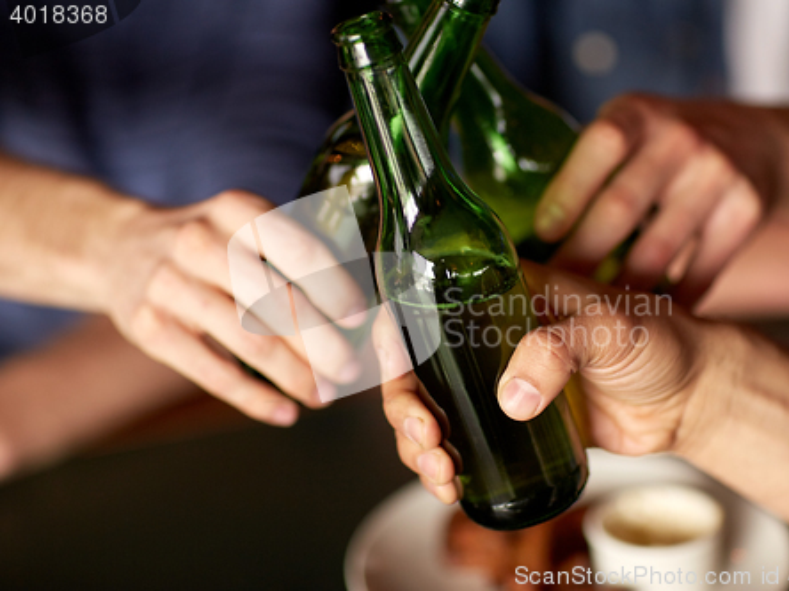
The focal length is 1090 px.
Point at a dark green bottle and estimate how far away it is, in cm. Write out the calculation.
Location: (455, 291)
Edges: (363, 18), (533, 522)
Span in pixels = √((533 − 363)² + (522 − 18)²) = 532 px
True span ≈ 22.0 cm
Depth = focal length × true span / span in pixels = 1090 × 22.0 / 532 = 45.1 cm
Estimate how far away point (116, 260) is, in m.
0.56
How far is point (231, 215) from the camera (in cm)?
50.0
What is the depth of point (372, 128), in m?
0.43
